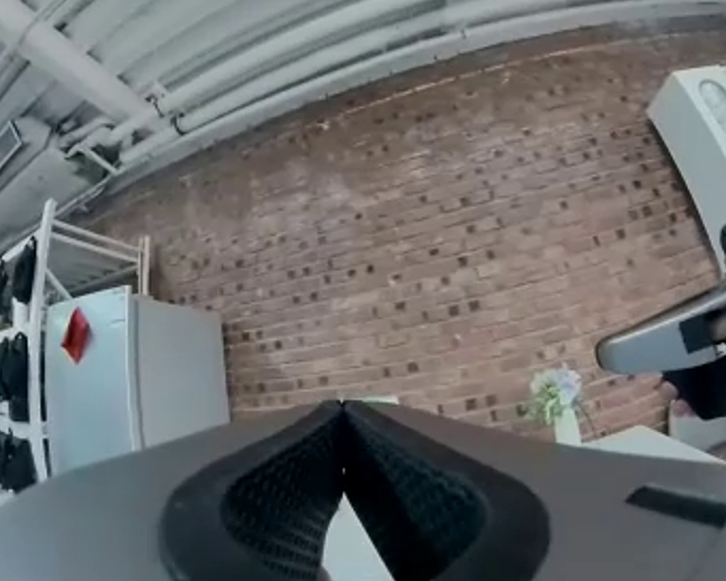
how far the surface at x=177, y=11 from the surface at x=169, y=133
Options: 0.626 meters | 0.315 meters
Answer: 0.626 meters
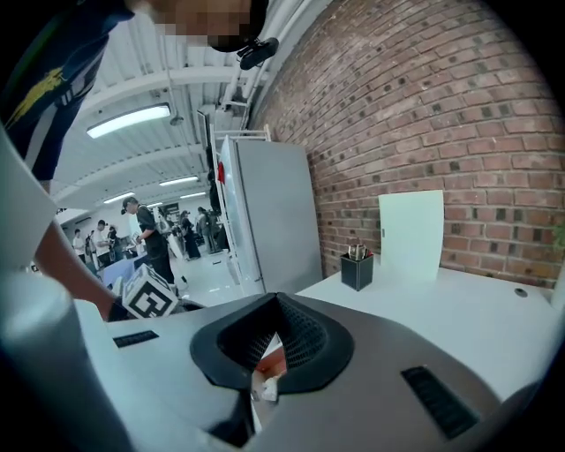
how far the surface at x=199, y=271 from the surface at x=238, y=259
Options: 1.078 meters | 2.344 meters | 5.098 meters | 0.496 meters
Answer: 2.344 meters
